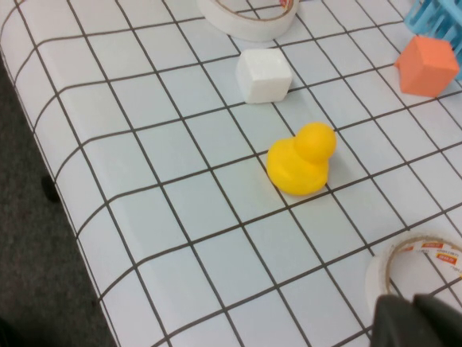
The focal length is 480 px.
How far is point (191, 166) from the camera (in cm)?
36.5
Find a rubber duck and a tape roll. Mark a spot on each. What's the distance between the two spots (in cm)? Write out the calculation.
Rubber duck: pixel (302, 162), depth ≈ 35.4 cm
Tape roll: pixel (421, 258), depth ≈ 35.4 cm
Offset across the image ≈ 11.1 cm
Depth offset = 35.4 − 35.4 = 0.0 cm
Distance = √(offset across the image² + depth offset²) = √(11.1² + 0.0²) = 11.1 cm
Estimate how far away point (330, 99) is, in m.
0.439
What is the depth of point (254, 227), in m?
0.350
